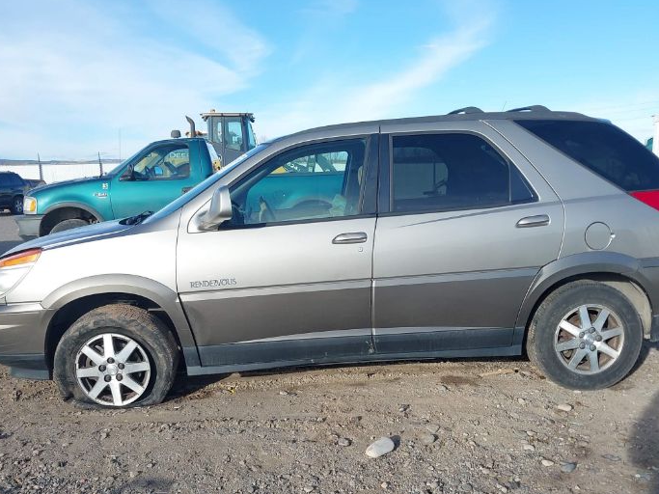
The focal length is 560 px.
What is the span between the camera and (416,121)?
4109 millimetres

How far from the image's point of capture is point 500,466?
3.00m

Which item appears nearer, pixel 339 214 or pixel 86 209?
pixel 339 214

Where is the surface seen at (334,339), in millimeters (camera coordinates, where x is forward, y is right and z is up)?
(3817, 34, -632)

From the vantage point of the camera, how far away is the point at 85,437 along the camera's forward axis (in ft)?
11.4

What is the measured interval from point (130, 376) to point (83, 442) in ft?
1.76

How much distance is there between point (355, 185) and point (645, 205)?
2030 millimetres

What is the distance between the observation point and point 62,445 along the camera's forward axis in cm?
339

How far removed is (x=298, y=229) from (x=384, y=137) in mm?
921

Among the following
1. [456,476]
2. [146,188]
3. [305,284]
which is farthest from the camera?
[146,188]

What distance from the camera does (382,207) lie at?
12.5 ft

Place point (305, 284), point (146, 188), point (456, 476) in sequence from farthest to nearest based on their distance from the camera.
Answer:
point (146, 188)
point (305, 284)
point (456, 476)

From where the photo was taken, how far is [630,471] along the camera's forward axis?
291 centimetres

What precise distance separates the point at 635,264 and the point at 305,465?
2622 mm

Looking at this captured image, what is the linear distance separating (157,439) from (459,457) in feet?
5.99

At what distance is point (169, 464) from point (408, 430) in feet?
4.69

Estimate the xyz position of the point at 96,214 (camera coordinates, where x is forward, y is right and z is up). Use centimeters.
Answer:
(833, -343, 47)

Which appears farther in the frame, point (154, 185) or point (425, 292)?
point (154, 185)

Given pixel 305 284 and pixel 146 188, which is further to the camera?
pixel 146 188

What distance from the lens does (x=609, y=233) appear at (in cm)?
384

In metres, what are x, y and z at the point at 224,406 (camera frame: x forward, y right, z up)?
(3.87, -0.73, -1.11)

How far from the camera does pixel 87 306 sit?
3.88 meters

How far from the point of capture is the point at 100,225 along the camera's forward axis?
447 cm
